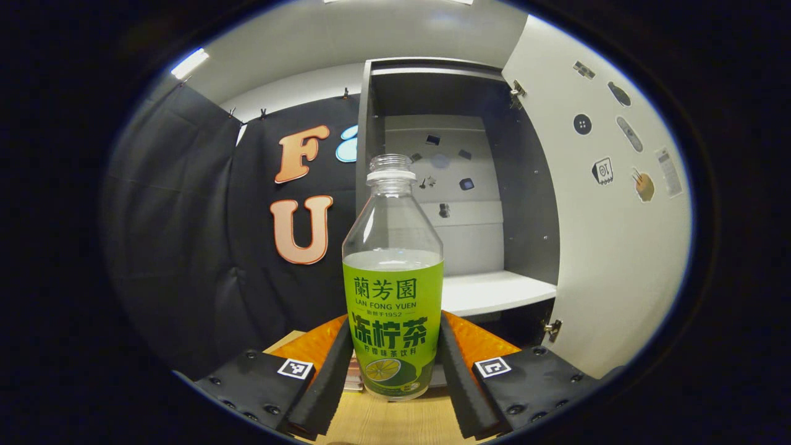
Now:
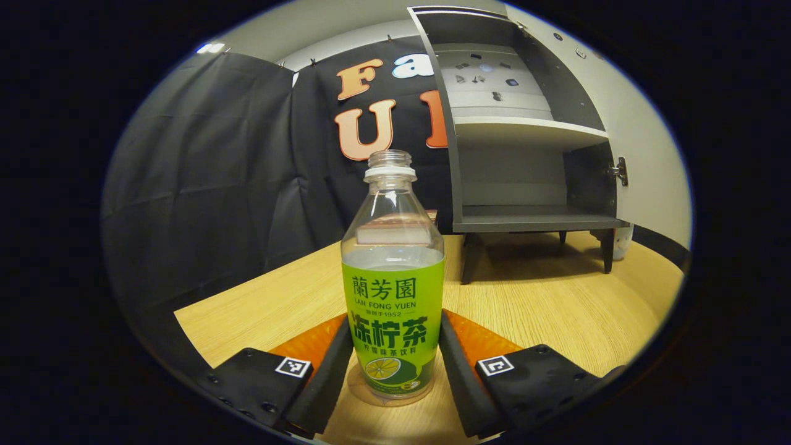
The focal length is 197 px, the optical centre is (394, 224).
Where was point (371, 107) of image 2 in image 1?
[306, 202]
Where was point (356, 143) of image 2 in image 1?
[291, 244]
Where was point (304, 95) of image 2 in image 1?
[245, 162]
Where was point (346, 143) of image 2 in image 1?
[281, 242]
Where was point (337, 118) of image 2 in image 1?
[273, 208]
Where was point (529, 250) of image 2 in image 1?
hidden
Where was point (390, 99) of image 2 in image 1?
[327, 195]
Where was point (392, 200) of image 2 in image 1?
moved
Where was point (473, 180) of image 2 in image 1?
hidden
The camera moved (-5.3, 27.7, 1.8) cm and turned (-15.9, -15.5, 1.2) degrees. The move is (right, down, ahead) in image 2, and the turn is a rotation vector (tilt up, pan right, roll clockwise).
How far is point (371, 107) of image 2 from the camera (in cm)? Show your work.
Match in image 1: (306, 202)
Lens distortion: too large to triangulate
Depth ≈ 72.8 cm
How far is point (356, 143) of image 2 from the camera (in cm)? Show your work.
Match in image 1: (291, 244)
Lens distortion: too large to triangulate
Depth ≈ 79.9 cm
